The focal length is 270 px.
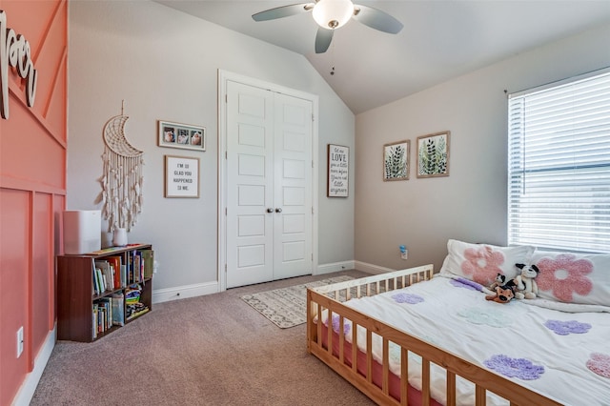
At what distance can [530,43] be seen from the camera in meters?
2.44

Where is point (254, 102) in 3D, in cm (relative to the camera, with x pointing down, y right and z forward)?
(-126, -64, 345)

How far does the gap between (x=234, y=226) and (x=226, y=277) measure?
61 cm

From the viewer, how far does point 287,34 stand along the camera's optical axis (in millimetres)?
3383

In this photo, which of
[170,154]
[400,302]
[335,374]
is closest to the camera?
[335,374]

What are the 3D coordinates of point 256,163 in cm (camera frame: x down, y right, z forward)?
(-50, -61, 349)

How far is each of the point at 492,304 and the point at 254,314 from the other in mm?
1947

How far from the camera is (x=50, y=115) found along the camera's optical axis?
1.96 m

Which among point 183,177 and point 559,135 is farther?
point 183,177

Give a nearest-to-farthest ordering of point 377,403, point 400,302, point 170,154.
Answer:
point 377,403 < point 400,302 < point 170,154

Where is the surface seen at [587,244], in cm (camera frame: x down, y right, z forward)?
(33, 228, 221)

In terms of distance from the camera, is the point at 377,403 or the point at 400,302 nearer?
the point at 377,403

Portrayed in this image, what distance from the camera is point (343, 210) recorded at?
4.30m

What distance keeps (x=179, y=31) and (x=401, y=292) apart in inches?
135

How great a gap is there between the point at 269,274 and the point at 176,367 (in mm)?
1884

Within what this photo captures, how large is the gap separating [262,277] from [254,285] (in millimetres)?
152

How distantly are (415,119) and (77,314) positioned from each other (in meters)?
3.89

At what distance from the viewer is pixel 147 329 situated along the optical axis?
2248 mm

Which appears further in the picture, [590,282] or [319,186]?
[319,186]

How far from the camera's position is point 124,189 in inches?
105

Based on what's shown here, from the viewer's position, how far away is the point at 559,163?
236cm

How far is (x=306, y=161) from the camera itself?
3.93 m

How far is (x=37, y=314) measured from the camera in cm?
163
